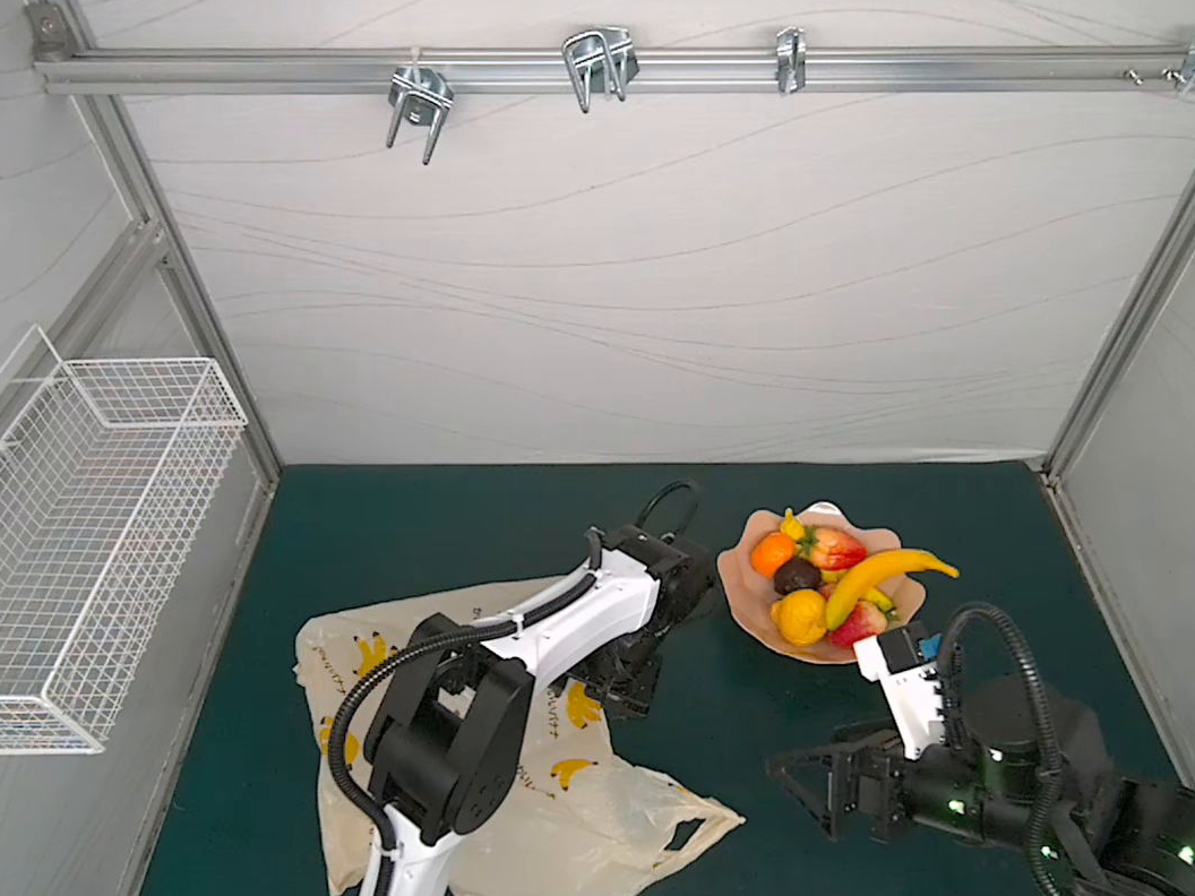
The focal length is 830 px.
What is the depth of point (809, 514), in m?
1.113
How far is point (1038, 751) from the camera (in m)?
0.465
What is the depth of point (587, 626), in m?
0.620
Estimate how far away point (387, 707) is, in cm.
57.2
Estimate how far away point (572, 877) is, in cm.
84.0
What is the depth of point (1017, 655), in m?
0.458
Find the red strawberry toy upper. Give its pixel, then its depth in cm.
(833, 549), 104.1 cm
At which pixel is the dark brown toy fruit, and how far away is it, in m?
(799, 574), 1.055 m
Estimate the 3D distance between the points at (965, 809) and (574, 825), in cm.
43.1
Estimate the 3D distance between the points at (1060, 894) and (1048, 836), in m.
0.034
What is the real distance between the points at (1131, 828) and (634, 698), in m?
0.464
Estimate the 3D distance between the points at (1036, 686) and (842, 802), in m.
0.173
